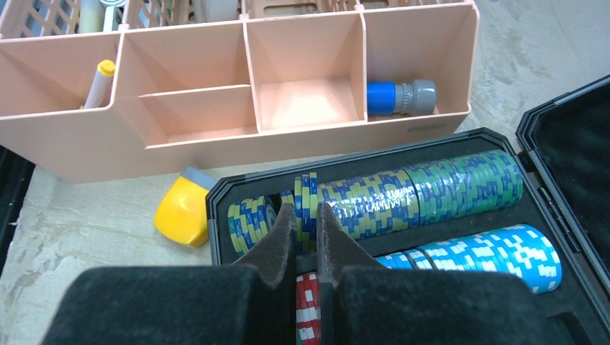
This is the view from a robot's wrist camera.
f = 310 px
Q1. Guess how far pixel (434,220) is from the lens. Measure in mm.
A1. roughly 187 millimetres

Q2. What depth does the camera see pixel (18,131) at in mm?
A2. roughly 182 millimetres

Q3. Pixel (401,264) is it farther from camera than pixel (297,89)? (Y/N)
A3. N

